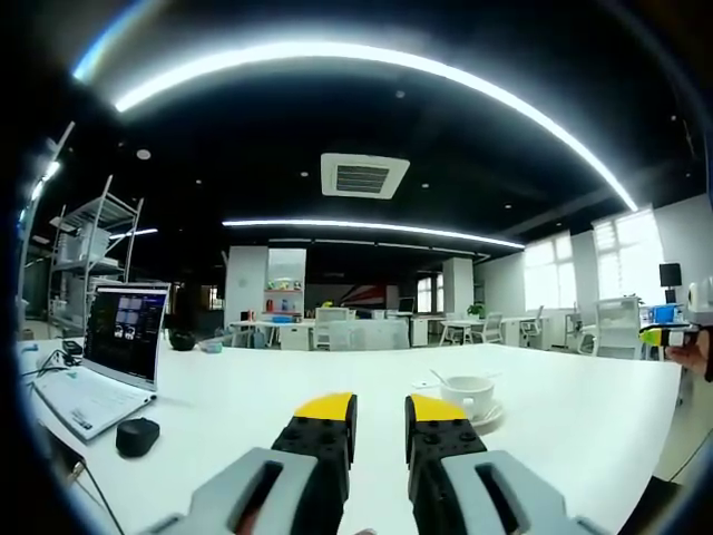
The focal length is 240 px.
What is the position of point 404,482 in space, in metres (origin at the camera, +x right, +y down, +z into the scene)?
(0.037, 0.230, 0.210)

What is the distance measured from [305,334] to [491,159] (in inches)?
129.12

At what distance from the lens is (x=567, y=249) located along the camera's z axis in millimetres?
3944

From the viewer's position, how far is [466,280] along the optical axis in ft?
20.555

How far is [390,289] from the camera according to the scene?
19.336ft

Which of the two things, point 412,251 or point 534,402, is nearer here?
point 534,402

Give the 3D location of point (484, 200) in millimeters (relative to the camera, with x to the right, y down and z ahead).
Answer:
(1696, -1376, 3164)

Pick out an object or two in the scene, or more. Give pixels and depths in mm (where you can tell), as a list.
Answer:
- black mouse [137, 435]
- white table [223, 401]: 391 mm
- thin spoon handle [437, 376]
- white coffee cup [468, 392]: 339 mm
- open laptop [113, 354]
- white saucer [490, 415]: 346 mm

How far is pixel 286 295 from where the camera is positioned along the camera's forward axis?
3988 mm

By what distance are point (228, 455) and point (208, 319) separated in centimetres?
557.6

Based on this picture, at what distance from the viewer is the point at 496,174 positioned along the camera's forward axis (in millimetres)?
2470

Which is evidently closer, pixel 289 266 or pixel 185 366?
pixel 185 366

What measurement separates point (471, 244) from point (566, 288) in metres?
2.652

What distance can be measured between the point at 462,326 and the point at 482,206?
2144mm

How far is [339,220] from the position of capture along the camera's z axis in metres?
4.041

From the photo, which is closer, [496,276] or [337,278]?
[337,278]

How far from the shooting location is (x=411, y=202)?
3427mm

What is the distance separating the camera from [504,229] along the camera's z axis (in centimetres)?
423.7
